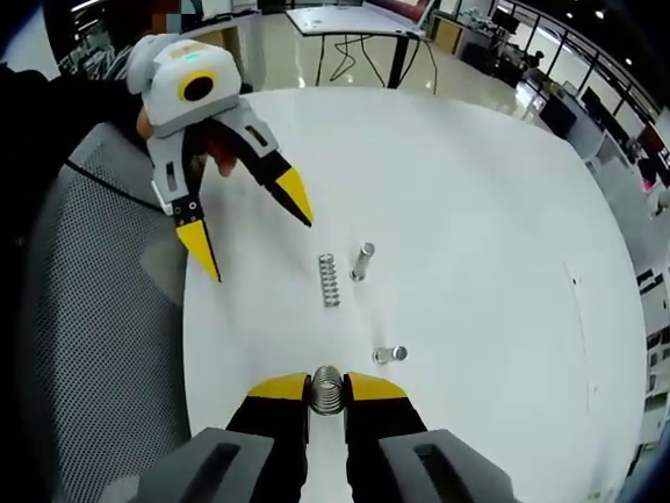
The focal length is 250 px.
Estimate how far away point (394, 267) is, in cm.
25.6
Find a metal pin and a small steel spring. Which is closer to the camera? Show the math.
Metal pin: at (367, 249), depth: about 19.9 cm
Small steel spring: at (328, 272), depth: about 25.1 cm
Compare the depths: 19.9 < 25.1
Answer: metal pin
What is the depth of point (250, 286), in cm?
24.8
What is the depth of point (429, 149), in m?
0.34
